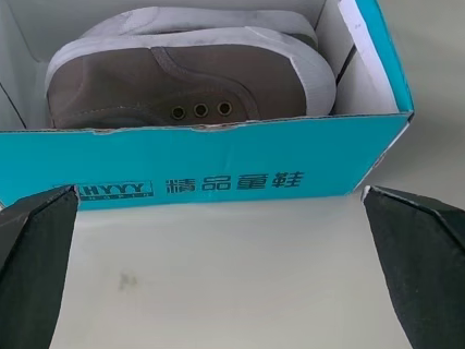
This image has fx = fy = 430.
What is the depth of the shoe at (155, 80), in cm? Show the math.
Physical size ≈ 14.4 cm
Endpoints: (46, 88), (330, 68)
Size in the image = √((330 - 46)² + (88 - 68)²) = 285 px
Depth = focal length · physical size / size in the image = 430 · 14.4 / 285 = 21.7 cm
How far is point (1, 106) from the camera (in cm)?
21.8
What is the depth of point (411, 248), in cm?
8.4
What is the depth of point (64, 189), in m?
0.099
